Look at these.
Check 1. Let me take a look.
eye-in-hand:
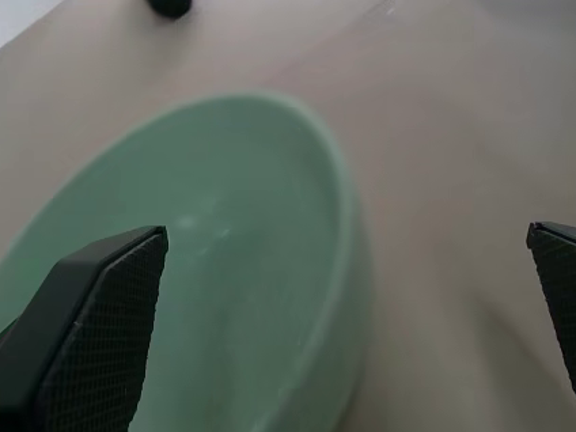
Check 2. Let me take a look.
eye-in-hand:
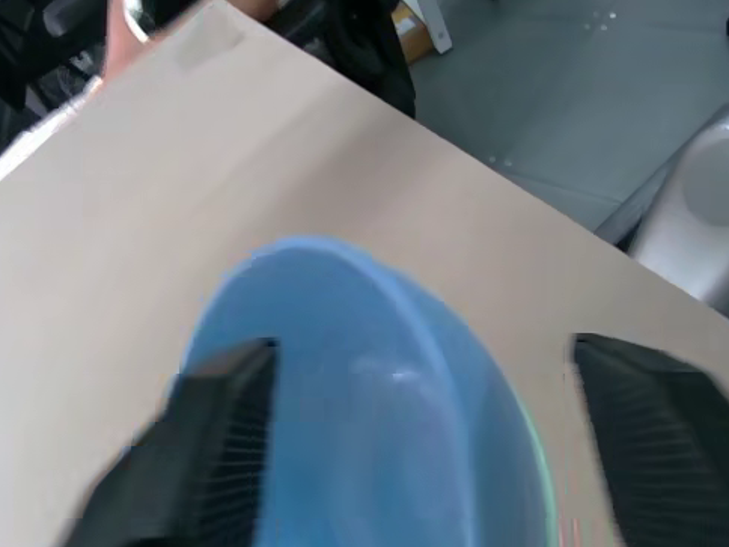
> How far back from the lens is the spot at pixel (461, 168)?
29.5cm
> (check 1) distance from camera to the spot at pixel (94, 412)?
7.0cm
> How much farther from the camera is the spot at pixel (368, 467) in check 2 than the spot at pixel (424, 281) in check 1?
2.6cm
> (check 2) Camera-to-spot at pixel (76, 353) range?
34.9cm
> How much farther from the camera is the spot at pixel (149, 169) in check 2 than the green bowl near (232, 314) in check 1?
24.4cm
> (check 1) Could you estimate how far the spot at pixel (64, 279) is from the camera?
7.4cm
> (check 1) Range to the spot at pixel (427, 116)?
19.1cm
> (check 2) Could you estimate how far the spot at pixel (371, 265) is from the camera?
12.9cm
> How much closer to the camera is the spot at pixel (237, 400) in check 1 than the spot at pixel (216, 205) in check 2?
21.1cm
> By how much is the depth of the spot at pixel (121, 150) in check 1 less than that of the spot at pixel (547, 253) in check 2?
5.7cm
